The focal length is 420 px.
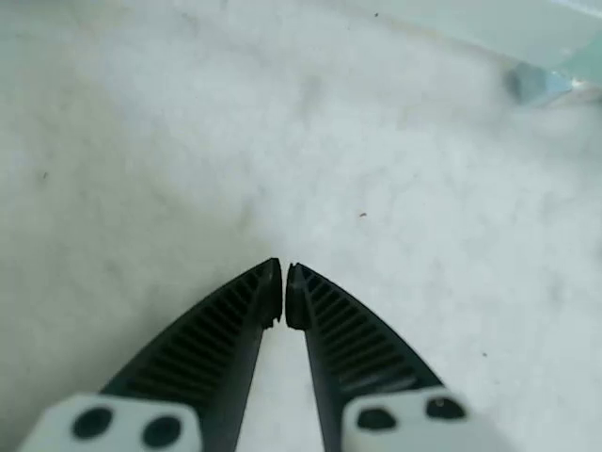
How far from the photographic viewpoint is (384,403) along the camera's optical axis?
7.8 centimetres

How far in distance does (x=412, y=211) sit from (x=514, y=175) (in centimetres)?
4.9

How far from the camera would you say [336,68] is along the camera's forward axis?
0.174m

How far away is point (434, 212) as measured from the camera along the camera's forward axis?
0.173m

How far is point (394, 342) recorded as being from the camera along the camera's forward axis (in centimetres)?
9.6

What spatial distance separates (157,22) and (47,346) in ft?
0.398

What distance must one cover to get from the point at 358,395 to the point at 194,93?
0.411ft

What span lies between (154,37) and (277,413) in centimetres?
14.5

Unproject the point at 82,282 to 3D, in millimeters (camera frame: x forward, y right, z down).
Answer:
(143, -77, 19)

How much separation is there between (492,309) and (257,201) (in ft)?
0.339

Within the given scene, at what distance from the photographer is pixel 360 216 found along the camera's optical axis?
0.167 metres

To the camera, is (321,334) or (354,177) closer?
(321,334)

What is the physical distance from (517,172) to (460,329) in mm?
71

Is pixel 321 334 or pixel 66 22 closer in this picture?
pixel 321 334

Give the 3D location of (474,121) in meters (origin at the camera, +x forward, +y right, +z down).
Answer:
(0.182, 0.070, -0.045)

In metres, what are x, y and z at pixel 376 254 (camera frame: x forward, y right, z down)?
(0.166, 0.026, 0.011)

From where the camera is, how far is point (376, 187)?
17.0 centimetres

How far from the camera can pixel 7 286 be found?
13.9cm

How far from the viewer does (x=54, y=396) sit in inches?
5.39

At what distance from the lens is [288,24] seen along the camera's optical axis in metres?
0.171

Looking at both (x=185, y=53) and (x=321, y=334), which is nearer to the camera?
(x=321, y=334)
